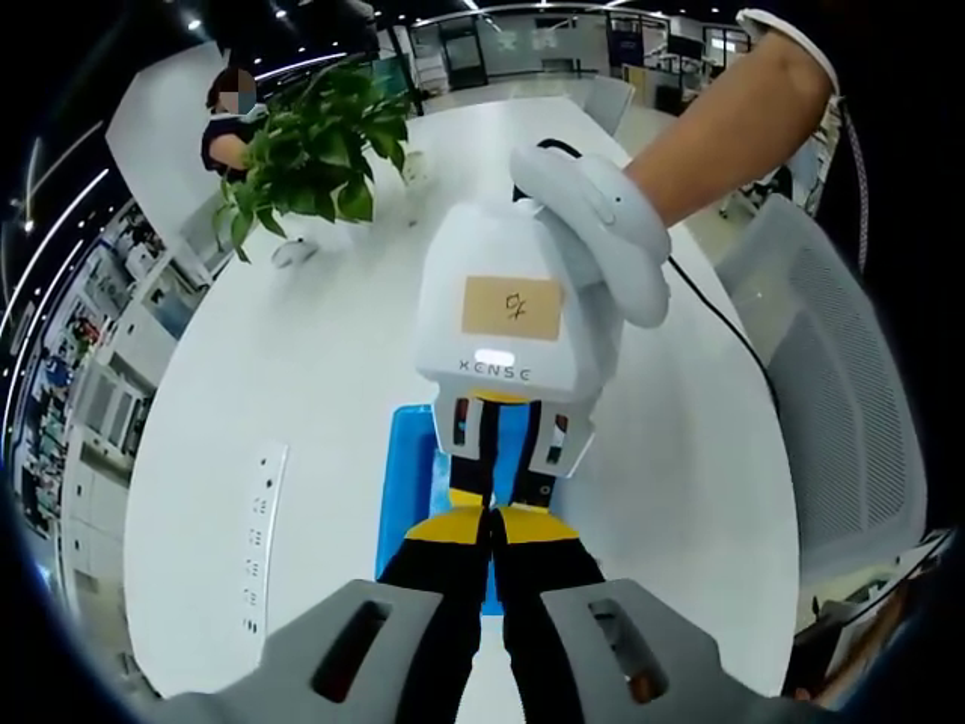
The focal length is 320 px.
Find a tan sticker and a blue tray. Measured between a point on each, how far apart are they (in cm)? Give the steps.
Tan sticker: pixel (501, 305), depth ~ 8.0 cm
Blue tray: pixel (416, 460), depth ~ 28.4 cm
Offset in the image plane ~ 12.8 cm
Depth offset = 28.4 - 8.0 = 20.4 cm
Straight-line distance = sqrt(offset in the image plane**2 + depth offset**2) = sqrt(12.8**2 + 20.4**2) = 24.1 cm
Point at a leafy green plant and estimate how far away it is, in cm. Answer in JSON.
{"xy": [309, 169], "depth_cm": 36.1}
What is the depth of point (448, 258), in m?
0.086
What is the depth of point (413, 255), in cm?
48.2
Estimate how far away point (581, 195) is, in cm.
6.9
